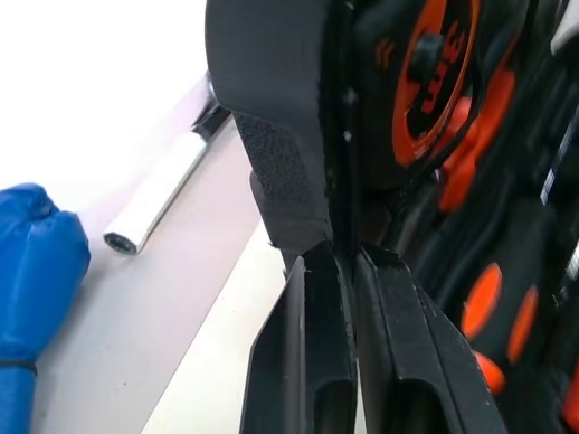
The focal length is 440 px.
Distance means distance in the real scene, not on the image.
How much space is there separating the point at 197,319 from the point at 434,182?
0.387ft

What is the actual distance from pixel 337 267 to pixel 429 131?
0.160 feet

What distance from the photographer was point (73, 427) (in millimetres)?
190

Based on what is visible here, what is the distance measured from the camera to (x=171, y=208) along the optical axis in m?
0.27

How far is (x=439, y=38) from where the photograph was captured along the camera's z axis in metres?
0.09

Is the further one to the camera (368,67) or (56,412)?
(56,412)

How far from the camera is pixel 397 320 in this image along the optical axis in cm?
6.6

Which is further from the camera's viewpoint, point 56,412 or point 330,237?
point 56,412

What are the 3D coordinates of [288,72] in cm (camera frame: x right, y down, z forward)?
(0.0, -2.2, 6.8)

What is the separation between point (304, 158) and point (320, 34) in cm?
2.2

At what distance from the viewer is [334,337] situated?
64mm

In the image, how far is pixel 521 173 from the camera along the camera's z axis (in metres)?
0.19

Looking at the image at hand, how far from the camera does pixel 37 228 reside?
0.23 meters

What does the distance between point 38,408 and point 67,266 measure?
0.07 meters

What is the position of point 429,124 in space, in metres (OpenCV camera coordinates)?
(0.034, -0.022, 0.107)

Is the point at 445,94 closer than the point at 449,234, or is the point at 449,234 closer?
the point at 445,94

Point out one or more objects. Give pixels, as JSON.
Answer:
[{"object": "orange tape measure", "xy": [437, 58]}]

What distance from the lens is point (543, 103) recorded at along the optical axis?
205mm
